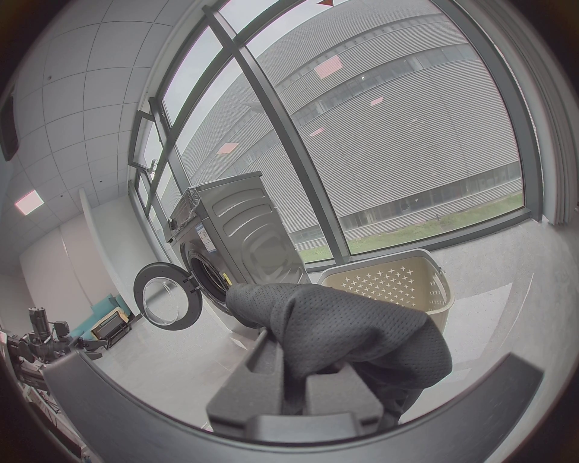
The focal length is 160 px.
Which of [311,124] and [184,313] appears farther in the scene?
[311,124]

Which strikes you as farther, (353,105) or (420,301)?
(353,105)

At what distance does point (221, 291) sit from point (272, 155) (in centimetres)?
98.8

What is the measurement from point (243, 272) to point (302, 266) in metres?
0.379

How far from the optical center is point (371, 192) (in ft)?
2.987

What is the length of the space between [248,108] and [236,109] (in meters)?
0.132

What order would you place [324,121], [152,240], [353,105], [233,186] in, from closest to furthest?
[233,186] < [353,105] < [324,121] < [152,240]

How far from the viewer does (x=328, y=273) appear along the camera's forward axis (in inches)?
21.62

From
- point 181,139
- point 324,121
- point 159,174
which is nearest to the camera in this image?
point 324,121

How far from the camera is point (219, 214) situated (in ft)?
1.767

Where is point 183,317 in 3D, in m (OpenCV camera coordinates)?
(-0.647, 0.527, 0.770)

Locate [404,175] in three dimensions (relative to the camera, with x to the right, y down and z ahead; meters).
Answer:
(0.682, -0.334, 0.774)

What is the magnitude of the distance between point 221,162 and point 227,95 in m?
0.621

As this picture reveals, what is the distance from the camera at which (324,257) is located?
1280mm

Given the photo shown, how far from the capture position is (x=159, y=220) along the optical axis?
8.625ft

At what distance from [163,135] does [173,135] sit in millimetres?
221

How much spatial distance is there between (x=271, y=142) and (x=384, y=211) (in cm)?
91.9

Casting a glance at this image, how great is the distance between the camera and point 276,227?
0.768 metres

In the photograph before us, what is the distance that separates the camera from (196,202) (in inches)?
18.74

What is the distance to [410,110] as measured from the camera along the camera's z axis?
23.59 inches

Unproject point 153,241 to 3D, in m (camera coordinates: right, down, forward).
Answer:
(-3.498, 0.274, 3.247)

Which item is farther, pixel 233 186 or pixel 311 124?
pixel 311 124

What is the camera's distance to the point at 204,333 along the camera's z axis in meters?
1.053
